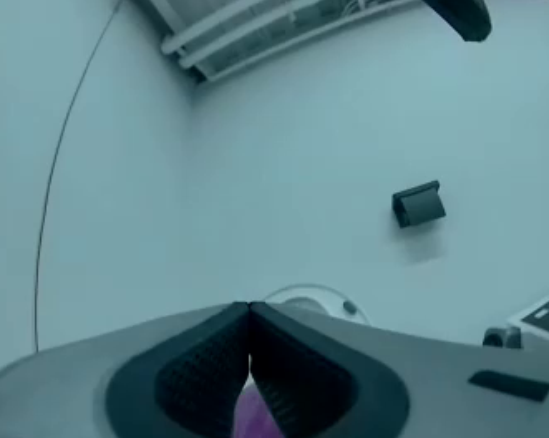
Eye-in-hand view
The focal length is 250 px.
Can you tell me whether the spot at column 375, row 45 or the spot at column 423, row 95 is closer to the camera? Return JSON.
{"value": "spot at column 423, row 95"}
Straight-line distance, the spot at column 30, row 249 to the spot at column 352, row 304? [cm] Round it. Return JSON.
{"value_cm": 91}
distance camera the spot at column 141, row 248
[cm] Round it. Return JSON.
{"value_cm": 101}
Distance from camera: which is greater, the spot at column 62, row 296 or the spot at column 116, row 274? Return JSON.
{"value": "spot at column 116, row 274"}
